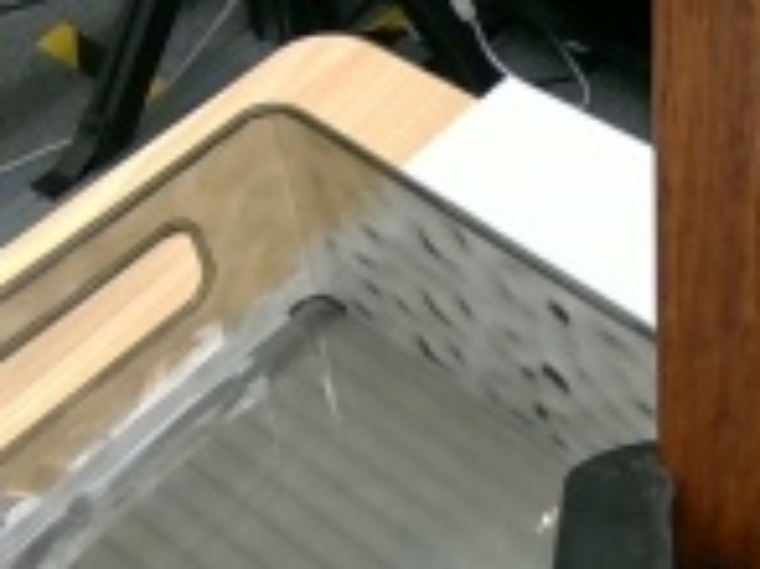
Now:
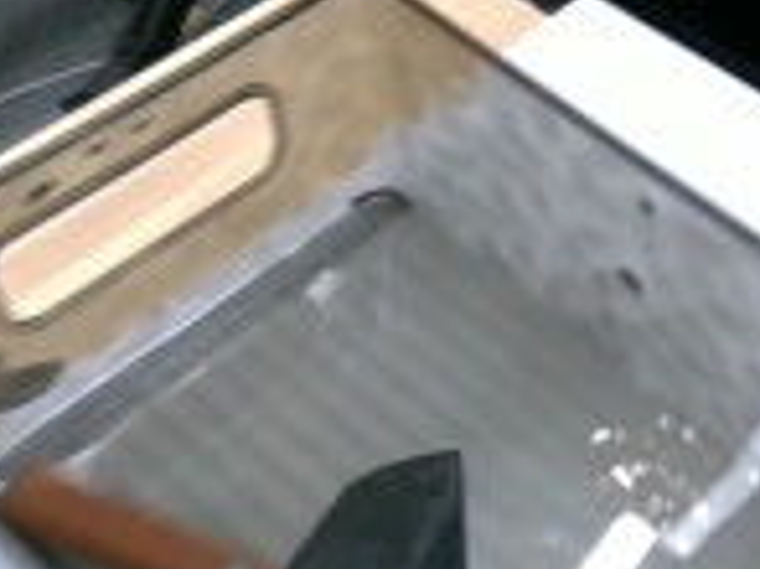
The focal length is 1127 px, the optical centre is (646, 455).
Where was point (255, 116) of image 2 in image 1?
[179, 248]
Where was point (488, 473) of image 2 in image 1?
out of view
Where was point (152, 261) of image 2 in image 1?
[91, 396]
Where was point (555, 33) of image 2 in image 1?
[479, 121]
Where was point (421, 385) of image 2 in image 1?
[364, 491]
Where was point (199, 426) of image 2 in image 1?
[149, 551]
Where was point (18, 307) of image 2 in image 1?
out of view
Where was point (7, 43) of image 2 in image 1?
out of view
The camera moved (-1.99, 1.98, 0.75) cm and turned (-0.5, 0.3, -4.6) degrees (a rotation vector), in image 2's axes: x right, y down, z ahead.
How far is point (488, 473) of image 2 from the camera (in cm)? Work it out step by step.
Match in image 1: out of view, so can't triangulate
Estimated depth ≈ 29.7 cm
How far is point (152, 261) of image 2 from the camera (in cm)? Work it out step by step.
Match in image 1: (91, 396)
Lens distortion: small
Corrected for the turn = (91, 396) rotated by (0.5, -0.3, 4.6) degrees = (90, 341)
Shift in y = 341 − 261 = 80 px
Pixels from centre = 341 − 455 = -114 px
Depth = (focal length × move down − pixels from centre × move ahead) ÷ shift = (1127 × 1.98 − (-114) × 0.75) ÷ 80 = (2231.46 − (-85.5)) ÷ 80 = 2316.96 ÷ 80 = 29.0 cm
